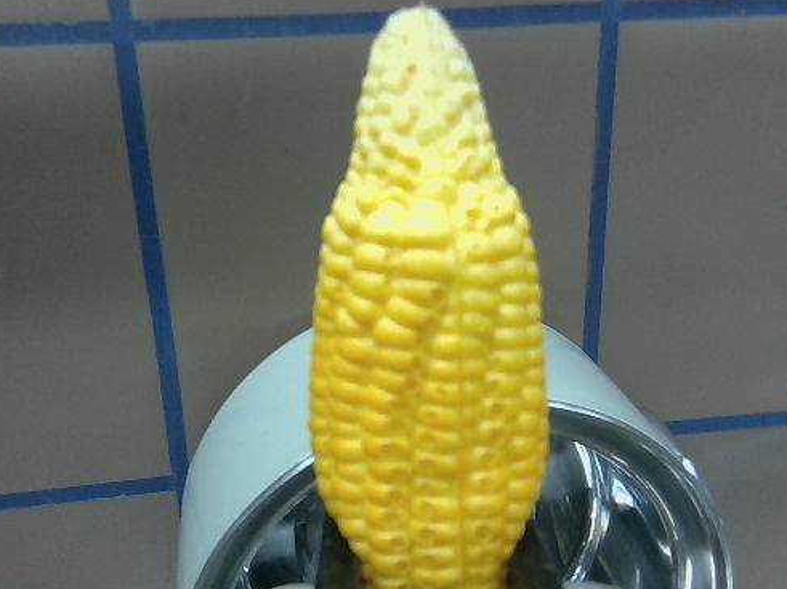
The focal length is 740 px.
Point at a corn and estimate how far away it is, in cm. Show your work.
Location: (428, 421)
Edge pixels: (314, 337), (540, 337)
Size in pixels = 540 − 314 = 226 px
Actual size ≈ 3.9 cm
Depth = focal length × actual size / size in pixels = 740 × 3.9 / 226 = 12.8 cm
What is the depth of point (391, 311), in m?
0.12
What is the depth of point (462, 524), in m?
0.13
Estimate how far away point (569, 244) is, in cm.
40.8
